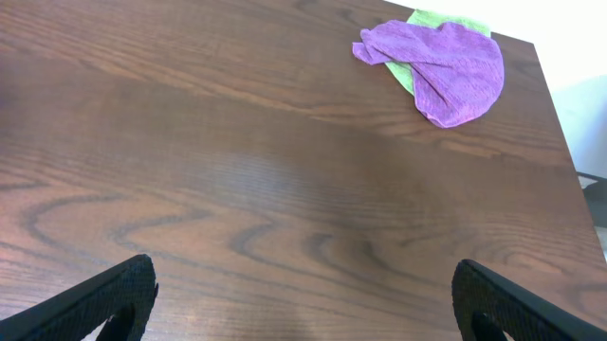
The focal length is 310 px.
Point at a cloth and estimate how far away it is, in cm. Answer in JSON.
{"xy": [453, 57], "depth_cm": 54.8}
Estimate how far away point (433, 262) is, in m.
0.422
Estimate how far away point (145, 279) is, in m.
0.091
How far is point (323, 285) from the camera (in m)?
0.379
